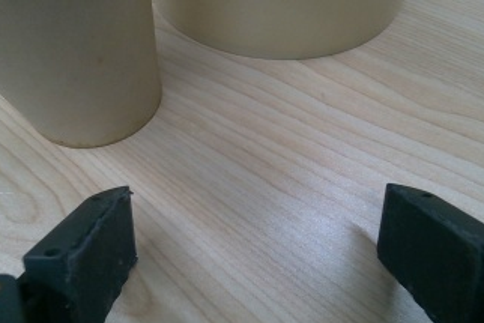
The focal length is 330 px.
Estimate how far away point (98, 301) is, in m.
0.07
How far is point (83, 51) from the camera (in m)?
0.09
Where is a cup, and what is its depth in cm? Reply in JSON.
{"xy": [271, 29], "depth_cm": 13.4}
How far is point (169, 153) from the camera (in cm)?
12.1
